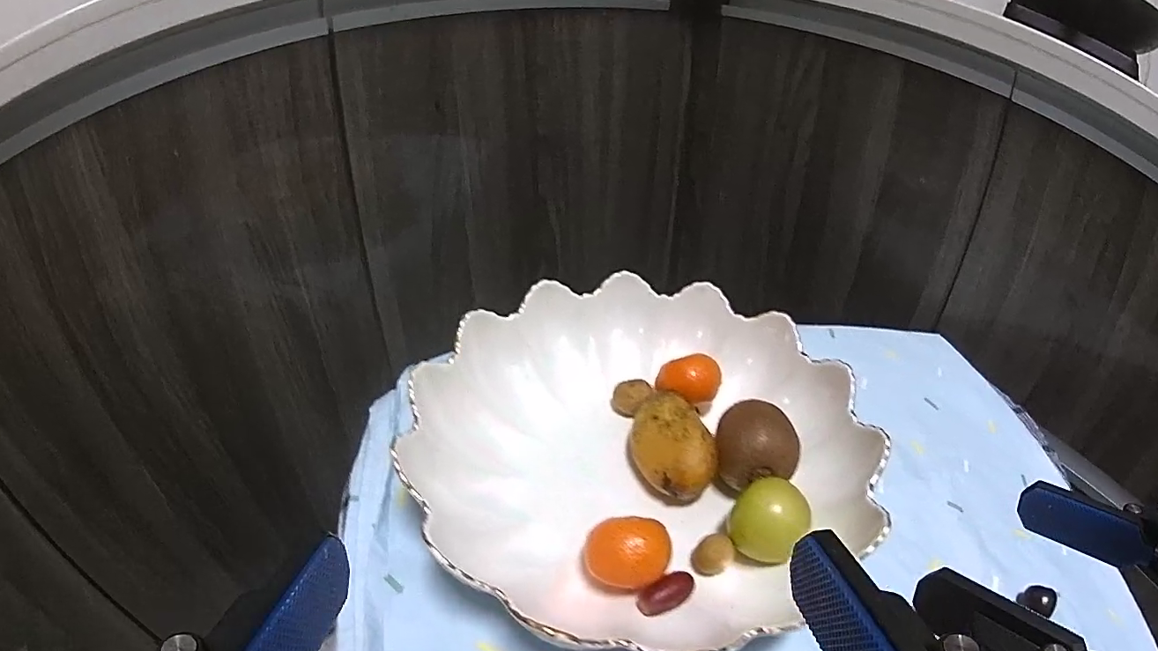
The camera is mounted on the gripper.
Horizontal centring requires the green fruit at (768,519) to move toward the left.
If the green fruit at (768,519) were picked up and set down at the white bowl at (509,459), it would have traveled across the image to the left.
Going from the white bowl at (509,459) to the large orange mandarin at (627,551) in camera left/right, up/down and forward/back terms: 67 millimetres to the right, 34 millimetres down and 87 millimetres back.
